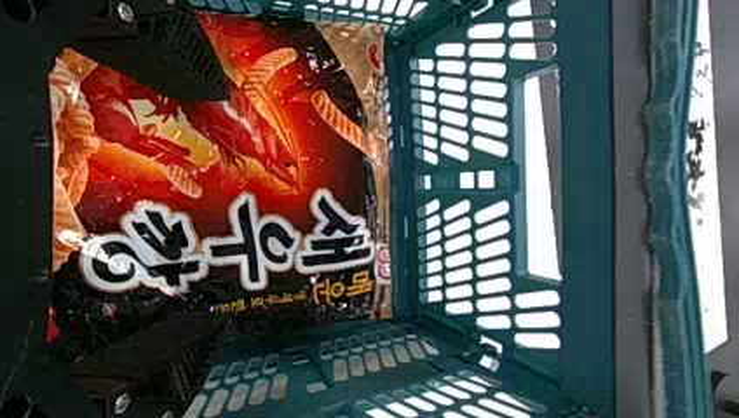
**Question:** Let me know whether the spot at (699, 199) is farther from the camera than 0.8 meters. Format: JSON
**Answer:** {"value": true}

**Question:** Depth estimate for the spot at (715, 359), please. (in m) Format: JSON
**Answer:** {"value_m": 1.96}

**Question:** What's the camera's distance to the spot at (718, 380), in m? Format: JSON
**Answer:** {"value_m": 1.95}

